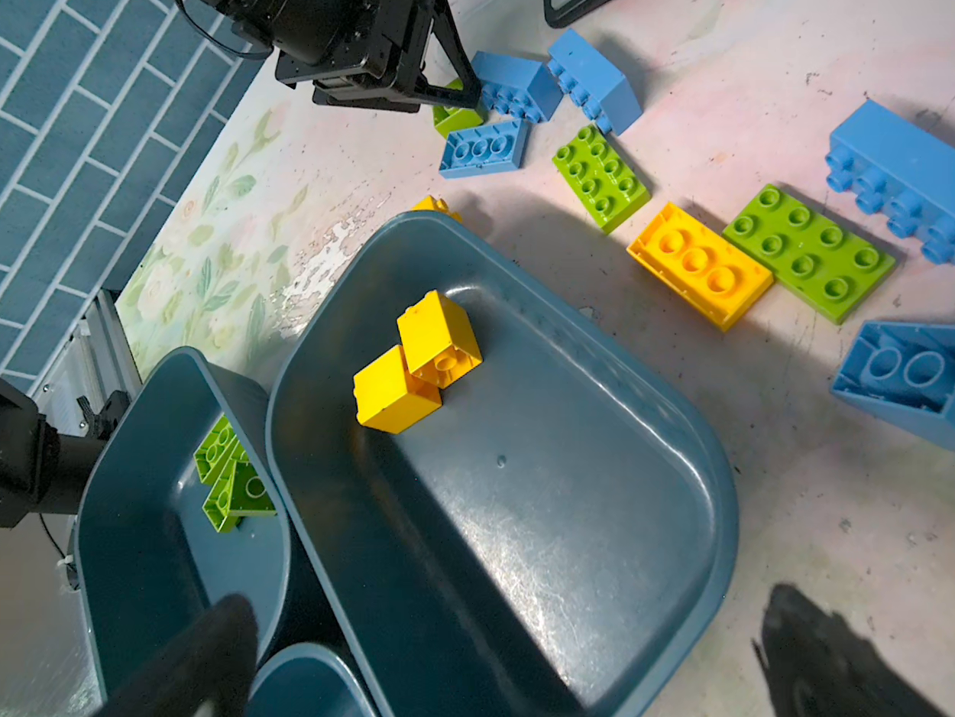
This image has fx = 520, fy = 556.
* **tool tip to the light blue lego seen at [947, 202] (centimetres):** 21.1
* **three-part fingertip move to the green brick seen at [825, 264] (centimetres; count left and up and forward as positive):** (-14.4, 0.8, 14.6)
* **fingertips → the yellow brick seen at [397, 397] (centimetres):** 20.9
